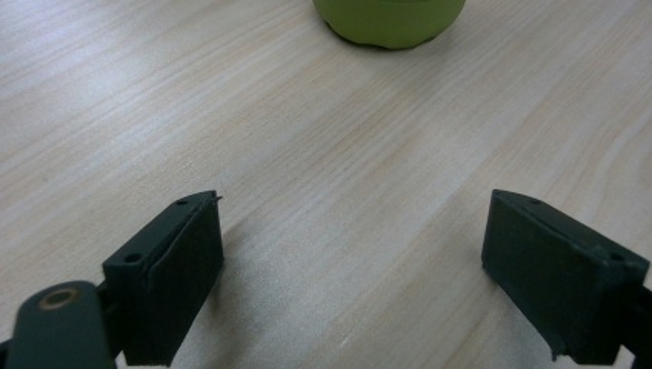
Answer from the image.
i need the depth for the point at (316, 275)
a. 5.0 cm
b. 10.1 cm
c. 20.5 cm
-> b
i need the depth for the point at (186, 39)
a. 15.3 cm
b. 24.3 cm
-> a
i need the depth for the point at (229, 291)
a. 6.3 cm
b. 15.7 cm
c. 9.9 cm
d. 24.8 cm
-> c
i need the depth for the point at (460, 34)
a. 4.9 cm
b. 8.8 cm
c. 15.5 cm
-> c
